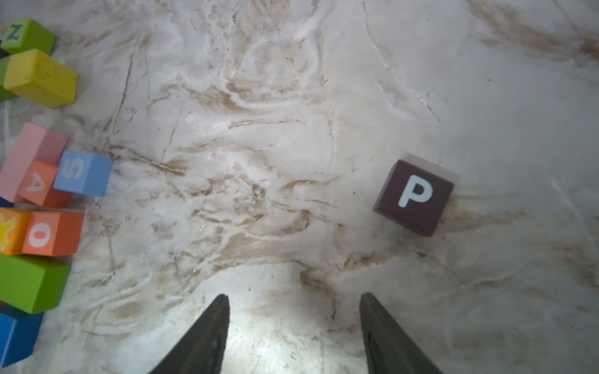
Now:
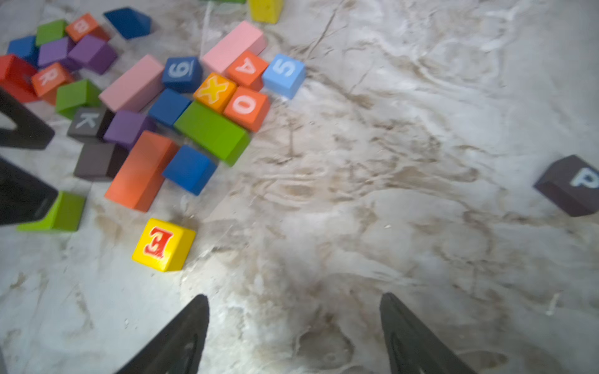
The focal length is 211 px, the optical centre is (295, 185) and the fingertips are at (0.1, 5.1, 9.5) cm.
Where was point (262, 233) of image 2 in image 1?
out of view
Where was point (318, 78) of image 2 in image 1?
[126, 155]
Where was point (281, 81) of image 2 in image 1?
[73, 186]
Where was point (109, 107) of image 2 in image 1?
out of view
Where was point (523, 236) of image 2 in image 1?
[370, 280]
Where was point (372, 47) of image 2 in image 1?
[177, 89]
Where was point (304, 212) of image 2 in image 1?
[136, 335]
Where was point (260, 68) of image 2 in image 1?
[49, 179]
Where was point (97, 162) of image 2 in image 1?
out of view
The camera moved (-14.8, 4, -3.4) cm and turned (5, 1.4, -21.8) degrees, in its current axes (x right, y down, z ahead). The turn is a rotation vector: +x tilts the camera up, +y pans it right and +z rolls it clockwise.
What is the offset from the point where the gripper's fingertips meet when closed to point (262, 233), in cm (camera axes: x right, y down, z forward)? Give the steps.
Same point in image 1: out of view, so can't triangulate
Depth by eye ≈ 16.3 cm
Right of the camera ≈ -2.5 cm
Down from the camera ≈ 3.5 cm
Offset = (right, down, depth) - fingertips = (-2.5, 3.5, 16.3) - (0.1, 5.1, 9.5) = (-2.6, -1.6, 6.8) cm
If I closed now, would that point be between the fingertips? no
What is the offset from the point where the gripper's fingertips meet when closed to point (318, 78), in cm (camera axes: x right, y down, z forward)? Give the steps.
Same point in image 1: (126, 155)
Lens distortion: small
With the camera's turn undone = (126, 155) rotated by (-5, -1.4, 21.8) degrees = (141, 112)
Disparity in x = 141 - 318 = -177 px
Pixels from centre = 141 - 295 = -154 px
Depth = (focal length · move right - pixels from centre · move ahead) / disparity = (211 · (-14.8) - (-154) · (-3.4)) / (-177) = (-3122.8 - 523.6) / (-177) = -3646.4 / (-177) = 20.6 cm
Right of the camera ≈ 2.3 cm
Down from the camera ≈ -9.8 cm
Offset = (right, down, depth) - fingertips = (2.3, -9.8, 20.6) - (0.1, 5.1, 9.5) = (2.2, -14.9, 11.1) cm
If I closed now, would that point be between the fingertips? no
